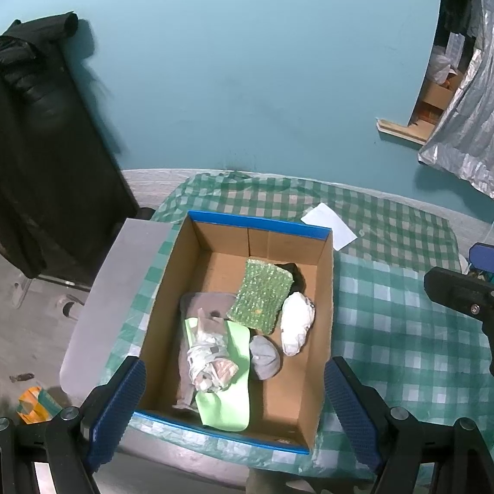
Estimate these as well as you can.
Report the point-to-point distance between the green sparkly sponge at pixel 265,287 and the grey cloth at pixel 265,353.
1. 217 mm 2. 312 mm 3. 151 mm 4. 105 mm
4.
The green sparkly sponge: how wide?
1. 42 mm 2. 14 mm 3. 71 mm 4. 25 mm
3.
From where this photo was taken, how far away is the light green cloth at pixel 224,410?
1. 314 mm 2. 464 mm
1.
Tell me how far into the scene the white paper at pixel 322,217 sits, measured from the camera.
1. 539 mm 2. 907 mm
2.
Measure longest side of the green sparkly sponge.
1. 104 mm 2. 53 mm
1.
